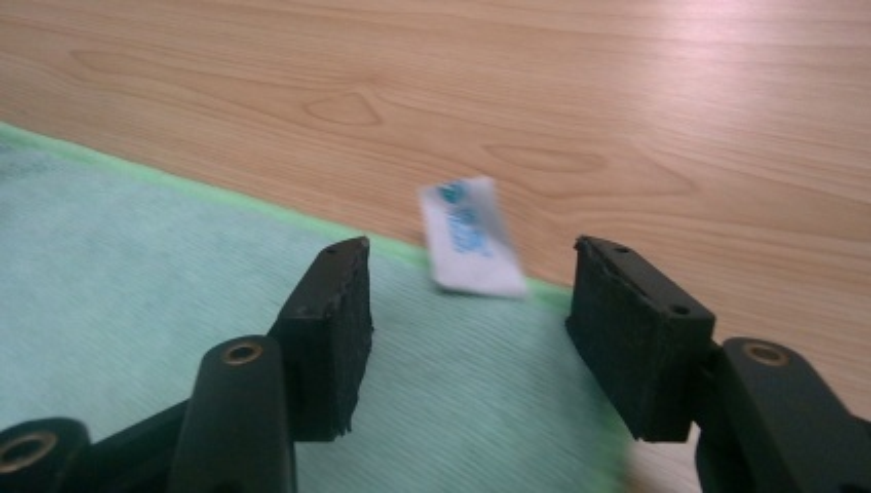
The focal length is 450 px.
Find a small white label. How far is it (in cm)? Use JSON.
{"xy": [475, 268], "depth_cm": 11.9}
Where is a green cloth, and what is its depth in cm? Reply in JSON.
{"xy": [155, 261], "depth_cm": 13.2}
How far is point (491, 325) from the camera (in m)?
0.11
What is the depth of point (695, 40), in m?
0.16
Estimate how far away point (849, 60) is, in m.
0.14
